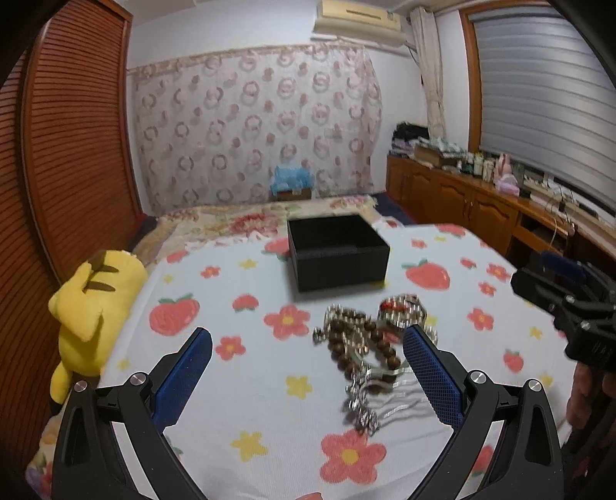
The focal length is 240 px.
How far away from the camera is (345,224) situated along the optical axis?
0.407 metres

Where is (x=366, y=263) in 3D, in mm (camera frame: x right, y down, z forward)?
(78, 2, 308)

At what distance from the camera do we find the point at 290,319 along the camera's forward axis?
27.8 centimetres

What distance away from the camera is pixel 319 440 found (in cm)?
15.5

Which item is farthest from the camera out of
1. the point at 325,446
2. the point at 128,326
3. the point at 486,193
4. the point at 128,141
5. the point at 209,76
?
the point at 209,76

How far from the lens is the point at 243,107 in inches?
66.09

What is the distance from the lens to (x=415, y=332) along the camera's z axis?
98mm

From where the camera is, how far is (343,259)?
0.298 metres

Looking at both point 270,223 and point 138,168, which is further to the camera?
point 138,168

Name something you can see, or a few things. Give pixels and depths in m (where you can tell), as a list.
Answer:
- yellow plush toy (92, 308)
- silver hair comb (381, 400): 0.183 m
- brown wooden bead string (347, 346)

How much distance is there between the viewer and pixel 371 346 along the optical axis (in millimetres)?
238

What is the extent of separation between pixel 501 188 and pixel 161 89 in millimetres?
2713

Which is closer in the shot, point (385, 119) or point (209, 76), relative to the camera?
point (209, 76)

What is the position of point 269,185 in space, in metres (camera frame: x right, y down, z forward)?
(-0.353, -0.711, 2.101)

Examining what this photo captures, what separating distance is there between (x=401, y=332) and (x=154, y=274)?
15.89 inches

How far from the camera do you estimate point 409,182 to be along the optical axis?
1.907 m

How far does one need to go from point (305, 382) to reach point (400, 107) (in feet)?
8.343

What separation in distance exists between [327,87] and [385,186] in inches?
46.19
